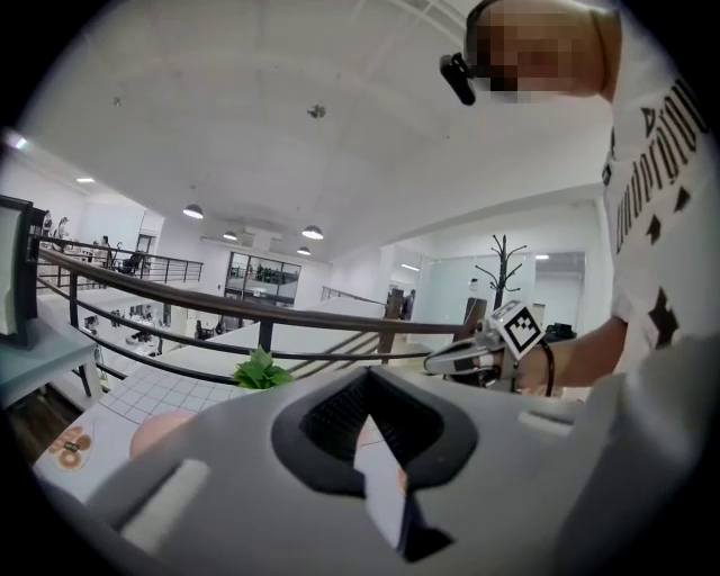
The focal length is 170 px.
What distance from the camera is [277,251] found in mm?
6310

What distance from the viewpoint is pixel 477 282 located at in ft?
4.384

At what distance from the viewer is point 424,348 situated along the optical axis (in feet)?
12.872

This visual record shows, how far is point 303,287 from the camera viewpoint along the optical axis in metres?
6.786

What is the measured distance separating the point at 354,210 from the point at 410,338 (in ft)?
12.421

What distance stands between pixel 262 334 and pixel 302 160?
3648 millimetres

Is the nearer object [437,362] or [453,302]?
[437,362]

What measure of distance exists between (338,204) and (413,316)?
3.691 meters

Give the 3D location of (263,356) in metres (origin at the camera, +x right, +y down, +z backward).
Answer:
(-0.318, 0.232, -0.479)

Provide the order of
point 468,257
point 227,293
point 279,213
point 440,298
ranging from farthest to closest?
point 227,293 > point 279,213 > point 440,298 > point 468,257

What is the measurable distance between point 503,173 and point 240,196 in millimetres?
6268

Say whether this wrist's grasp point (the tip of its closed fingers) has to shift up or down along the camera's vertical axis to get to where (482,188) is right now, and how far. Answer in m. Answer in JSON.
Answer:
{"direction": "up", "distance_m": 1.041}

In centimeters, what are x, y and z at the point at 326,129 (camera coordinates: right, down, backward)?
(-57.5, -255.4, -216.3)

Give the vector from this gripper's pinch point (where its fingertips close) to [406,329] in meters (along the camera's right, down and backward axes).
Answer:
(0.274, 0.225, -0.911)

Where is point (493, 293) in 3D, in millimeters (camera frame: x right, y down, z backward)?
(2597, 163, -2840)

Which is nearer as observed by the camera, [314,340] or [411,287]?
[314,340]

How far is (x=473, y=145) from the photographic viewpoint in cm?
144.2

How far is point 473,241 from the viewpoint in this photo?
3.219m

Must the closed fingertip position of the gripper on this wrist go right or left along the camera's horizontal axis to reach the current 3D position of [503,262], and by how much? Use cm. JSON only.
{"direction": "right", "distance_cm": 100.2}

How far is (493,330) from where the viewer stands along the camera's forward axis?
0.742ft

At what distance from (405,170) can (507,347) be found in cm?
335.3

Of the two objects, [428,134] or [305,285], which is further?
[305,285]

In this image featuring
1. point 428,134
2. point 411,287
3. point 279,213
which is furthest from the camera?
point 279,213

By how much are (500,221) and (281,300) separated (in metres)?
7.442

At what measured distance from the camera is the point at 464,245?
11.266 feet

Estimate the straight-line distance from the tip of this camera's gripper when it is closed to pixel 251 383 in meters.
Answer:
0.493

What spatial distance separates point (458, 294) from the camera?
3.574 meters
